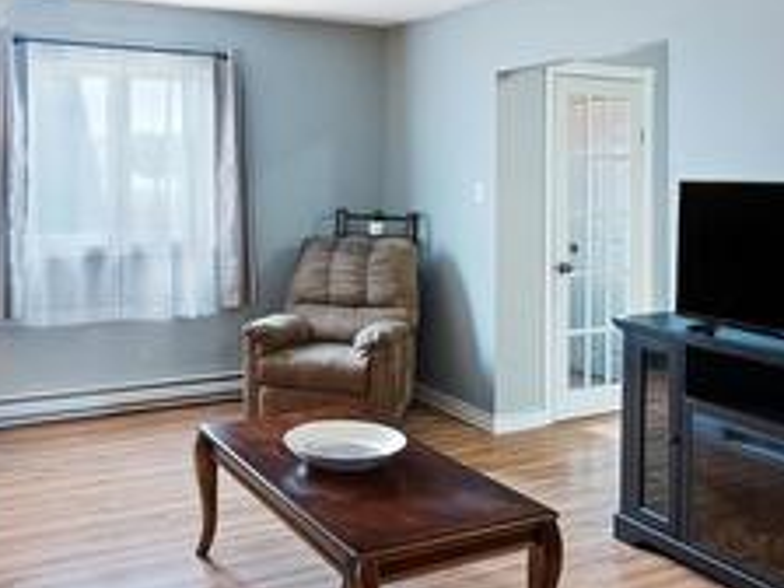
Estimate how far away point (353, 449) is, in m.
2.50
